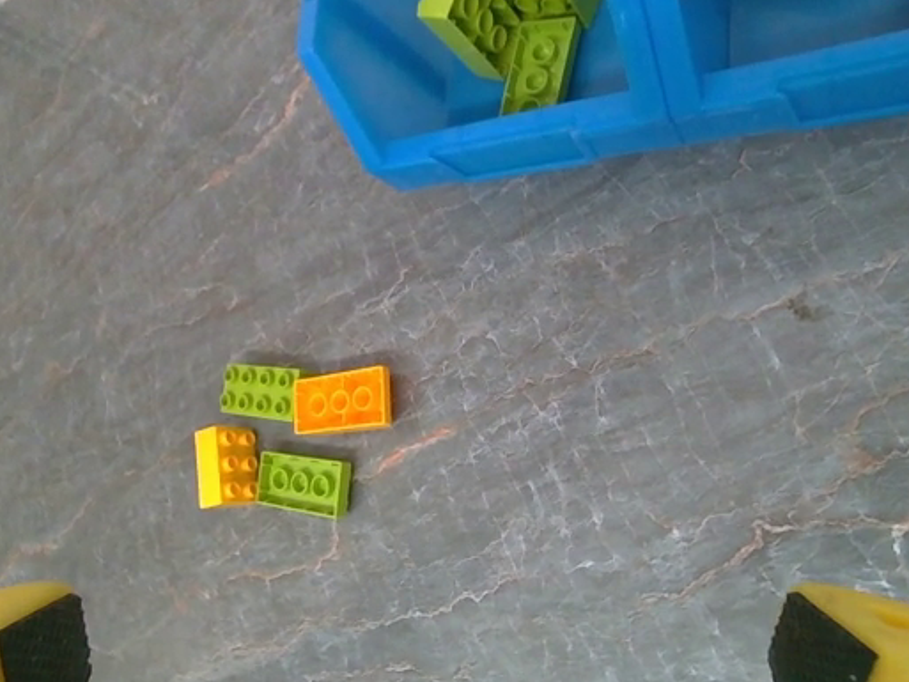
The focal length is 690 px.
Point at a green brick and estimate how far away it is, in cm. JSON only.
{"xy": [305, 484], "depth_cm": 40.3}
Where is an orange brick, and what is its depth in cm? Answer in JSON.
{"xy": [341, 403], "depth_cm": 38.9}
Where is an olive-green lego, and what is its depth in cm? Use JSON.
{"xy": [537, 80], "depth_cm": 35.7}
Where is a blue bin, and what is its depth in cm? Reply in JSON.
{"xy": [420, 121], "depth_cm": 37.3}
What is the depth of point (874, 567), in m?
0.261
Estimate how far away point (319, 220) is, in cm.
44.6
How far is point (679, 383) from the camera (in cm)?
31.0
